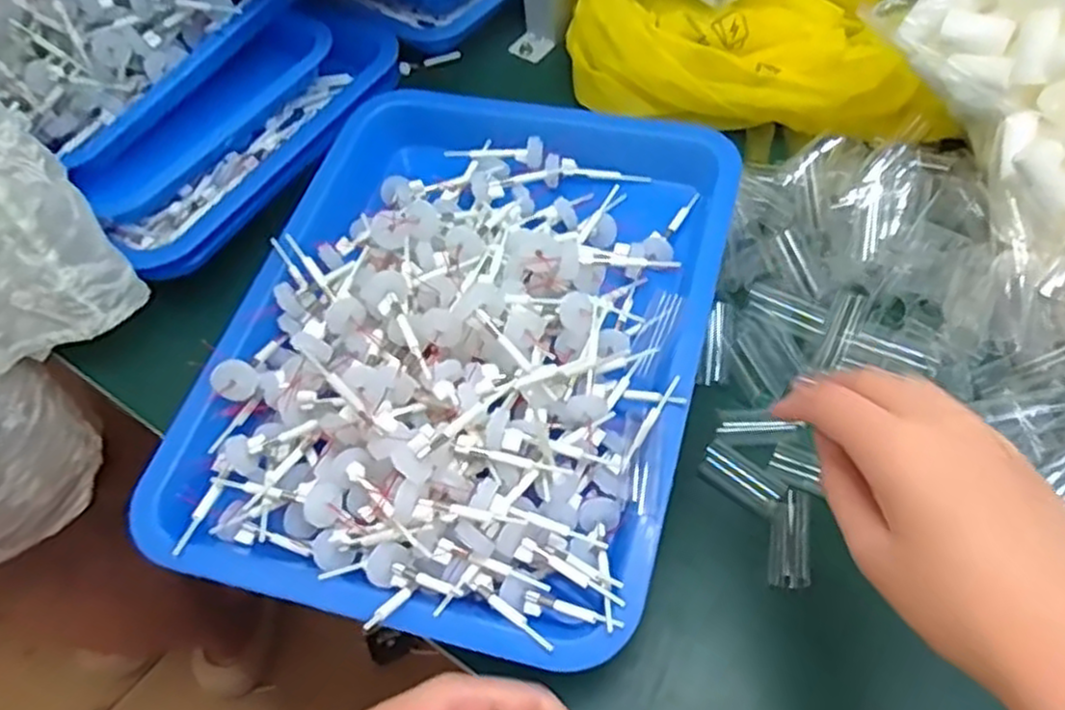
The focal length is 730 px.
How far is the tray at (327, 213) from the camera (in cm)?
40.5
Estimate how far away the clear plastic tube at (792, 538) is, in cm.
39.5
